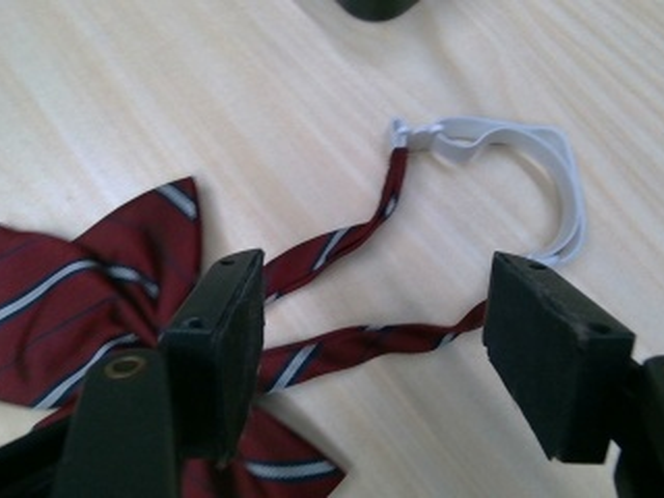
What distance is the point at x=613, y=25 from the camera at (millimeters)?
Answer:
Approximately 180 mm.
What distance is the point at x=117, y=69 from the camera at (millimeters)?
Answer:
Roughly 187 mm.
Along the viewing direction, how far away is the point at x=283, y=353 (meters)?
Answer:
Maybe 0.157 m.
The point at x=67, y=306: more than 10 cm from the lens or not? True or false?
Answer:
true
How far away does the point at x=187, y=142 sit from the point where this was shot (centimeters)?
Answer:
Depth: 18.0 cm.
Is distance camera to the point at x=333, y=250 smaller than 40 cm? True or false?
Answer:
true
